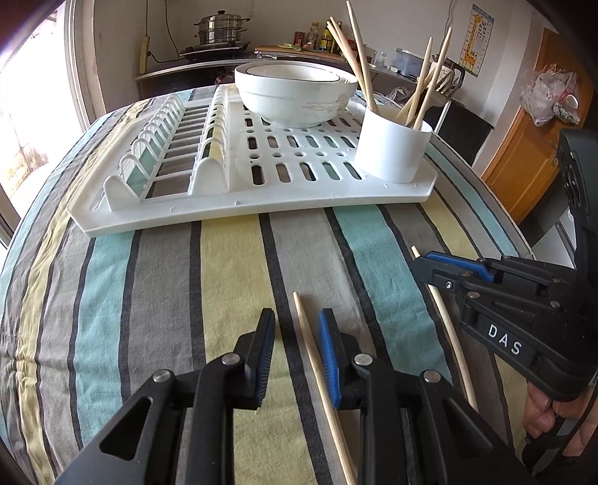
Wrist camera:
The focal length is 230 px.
Do you see a white drying rack anywhere?

yes

Where in the image can you see a white bowl?

<295, 93>

i need the depth for the spot at <305, 110>

approx. 21.1 cm

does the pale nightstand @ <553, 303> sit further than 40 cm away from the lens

not in view

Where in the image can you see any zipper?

not in frame

